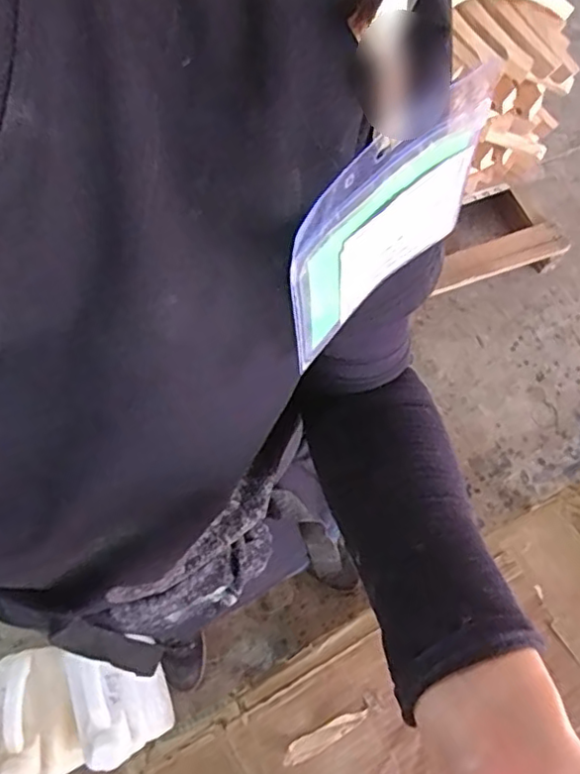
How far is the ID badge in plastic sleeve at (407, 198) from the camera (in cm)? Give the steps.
Opposite edges: (496, 62), (300, 374)
Physical span ≈ 13.1 cm
Apparent span = √((496 − 300)² + (374 − 62)²) = 368 px
Focal length ≈ 610 px
Depth = focal length × physical span / apparent span = 610 × 13.1 / 368 = 21.7 cm
